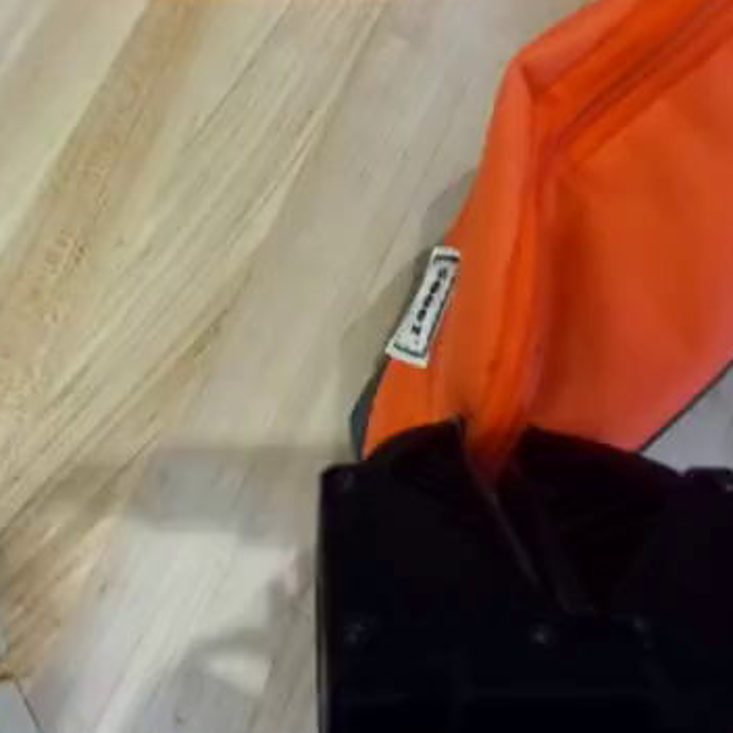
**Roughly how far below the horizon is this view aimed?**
Roughly 76°.

